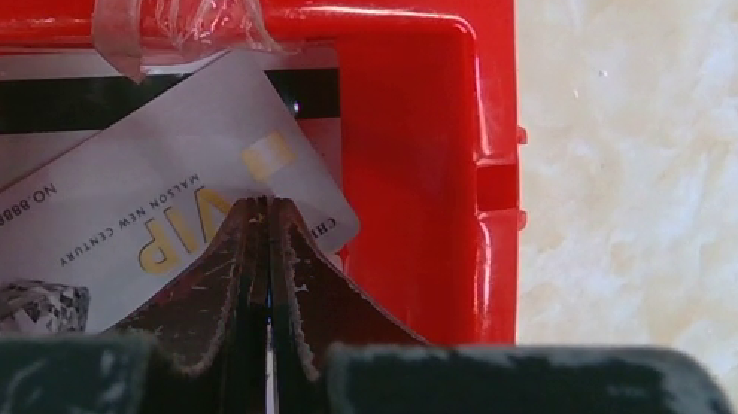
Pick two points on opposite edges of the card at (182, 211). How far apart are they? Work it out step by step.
Actual size ~ 7.1 cm
Opposite edges: (52, 292), (303, 137)
Size in pixels = sqrt((303 - 52)**2 + (292 - 137)**2) = 295 px
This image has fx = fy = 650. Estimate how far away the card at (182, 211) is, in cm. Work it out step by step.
Distance from the camera = focal length * actual size / size in pixels = 650 * 7.1 / 295 = 15.6 cm
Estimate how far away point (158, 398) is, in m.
0.040
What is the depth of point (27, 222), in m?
0.152
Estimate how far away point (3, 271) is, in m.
0.152
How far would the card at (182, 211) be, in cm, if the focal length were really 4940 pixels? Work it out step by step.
Distance from the camera = focal length * actual size / size in pixels = 4940 * 7.1 / 295 = 118.9 cm
